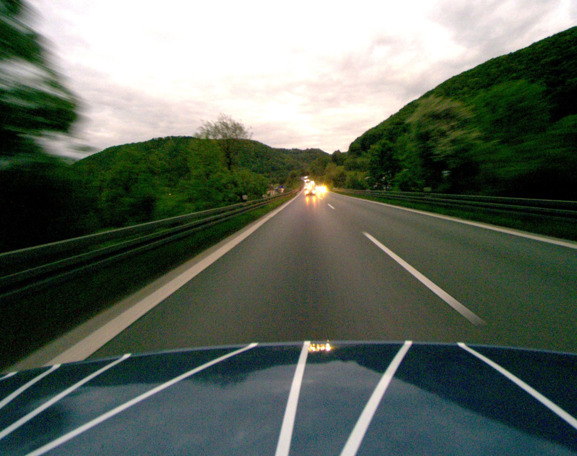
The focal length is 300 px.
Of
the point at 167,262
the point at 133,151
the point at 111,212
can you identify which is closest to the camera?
the point at 167,262

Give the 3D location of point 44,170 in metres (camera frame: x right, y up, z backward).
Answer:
(-7.47, 1.81, -9.62)

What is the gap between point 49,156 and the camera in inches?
402

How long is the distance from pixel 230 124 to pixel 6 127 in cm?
4394

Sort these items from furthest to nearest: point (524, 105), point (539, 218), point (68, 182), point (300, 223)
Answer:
point (524, 105)
point (300, 223)
point (68, 182)
point (539, 218)

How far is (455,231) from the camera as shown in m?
9.76

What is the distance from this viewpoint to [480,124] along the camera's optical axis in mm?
25284

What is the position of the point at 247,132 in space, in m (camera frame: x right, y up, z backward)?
(-5.99, 14.01, -43.22)

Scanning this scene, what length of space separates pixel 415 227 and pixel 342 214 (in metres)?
6.76

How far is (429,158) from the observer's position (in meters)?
22.7

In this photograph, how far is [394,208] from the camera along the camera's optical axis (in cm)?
1896

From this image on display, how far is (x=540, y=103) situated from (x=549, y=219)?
22242mm

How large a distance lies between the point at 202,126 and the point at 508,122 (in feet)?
142

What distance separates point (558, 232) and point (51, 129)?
16903 mm

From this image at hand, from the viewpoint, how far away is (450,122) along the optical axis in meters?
22.1

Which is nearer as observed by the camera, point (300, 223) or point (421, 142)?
point (300, 223)

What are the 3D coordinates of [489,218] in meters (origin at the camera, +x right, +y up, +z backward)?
(7.68, 0.35, -10.98)

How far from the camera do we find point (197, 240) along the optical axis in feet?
27.9

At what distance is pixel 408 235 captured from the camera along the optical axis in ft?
31.1

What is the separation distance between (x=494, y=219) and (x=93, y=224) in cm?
1507

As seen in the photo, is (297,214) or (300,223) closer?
(300,223)

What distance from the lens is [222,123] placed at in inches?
1687
